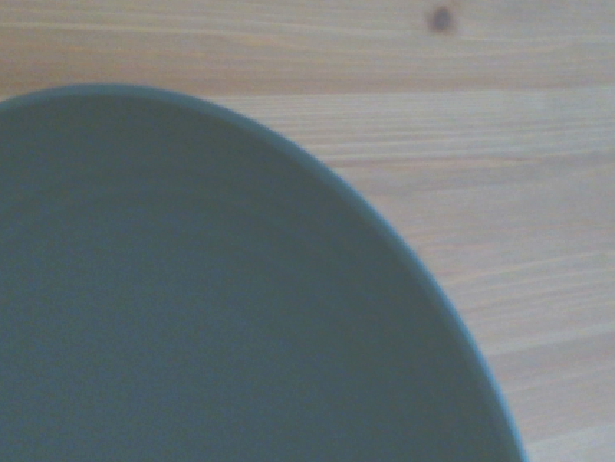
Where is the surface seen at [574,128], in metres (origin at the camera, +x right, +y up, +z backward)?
(0.158, 0.061, -0.508)

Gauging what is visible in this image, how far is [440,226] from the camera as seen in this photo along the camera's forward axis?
446mm

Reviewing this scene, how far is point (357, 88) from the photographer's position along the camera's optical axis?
1.493 feet

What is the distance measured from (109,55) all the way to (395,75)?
152 mm

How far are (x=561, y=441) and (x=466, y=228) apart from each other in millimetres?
116

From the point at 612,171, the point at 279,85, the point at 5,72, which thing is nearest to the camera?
the point at 5,72

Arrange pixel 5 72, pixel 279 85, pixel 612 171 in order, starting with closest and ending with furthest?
pixel 5 72 < pixel 279 85 < pixel 612 171

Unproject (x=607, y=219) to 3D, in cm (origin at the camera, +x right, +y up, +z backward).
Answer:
(17.3, 0.7, -49.4)

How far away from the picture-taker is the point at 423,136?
1.515 ft

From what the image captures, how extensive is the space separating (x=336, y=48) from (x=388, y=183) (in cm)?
7.9

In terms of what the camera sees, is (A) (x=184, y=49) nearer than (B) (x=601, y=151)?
Yes

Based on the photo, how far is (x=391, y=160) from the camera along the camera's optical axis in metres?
0.448

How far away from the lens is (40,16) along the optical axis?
39.8cm

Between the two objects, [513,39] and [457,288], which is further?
[513,39]

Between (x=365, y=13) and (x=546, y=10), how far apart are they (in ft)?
0.435

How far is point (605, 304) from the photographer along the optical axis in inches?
18.59

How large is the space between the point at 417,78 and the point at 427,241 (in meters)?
0.095

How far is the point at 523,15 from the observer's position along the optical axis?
524 mm

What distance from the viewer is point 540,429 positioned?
0.428 m

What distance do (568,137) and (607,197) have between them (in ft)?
0.137

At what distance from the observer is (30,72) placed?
1.270ft

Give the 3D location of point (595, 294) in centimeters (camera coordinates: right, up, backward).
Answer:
(15.8, -3.5, -47.2)

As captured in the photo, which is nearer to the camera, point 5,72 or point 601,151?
point 5,72
